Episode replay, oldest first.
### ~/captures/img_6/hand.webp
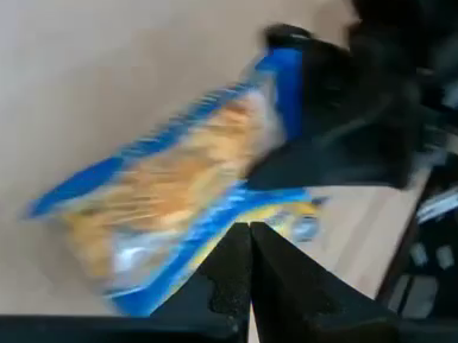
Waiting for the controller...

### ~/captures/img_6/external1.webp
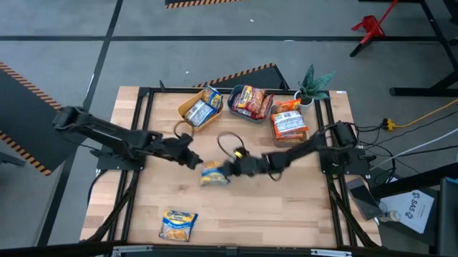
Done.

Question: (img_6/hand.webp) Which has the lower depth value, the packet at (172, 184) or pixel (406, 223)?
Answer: the packet at (172, 184)

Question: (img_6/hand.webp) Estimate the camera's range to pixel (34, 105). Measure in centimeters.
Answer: ~20.3 cm

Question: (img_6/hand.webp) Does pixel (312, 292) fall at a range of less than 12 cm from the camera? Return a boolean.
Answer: true

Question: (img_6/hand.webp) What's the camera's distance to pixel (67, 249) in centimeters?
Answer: ~21.0 cm

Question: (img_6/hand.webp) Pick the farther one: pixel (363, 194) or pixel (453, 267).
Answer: pixel (453, 267)

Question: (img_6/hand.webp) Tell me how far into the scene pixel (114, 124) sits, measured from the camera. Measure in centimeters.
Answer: ~23.7 cm

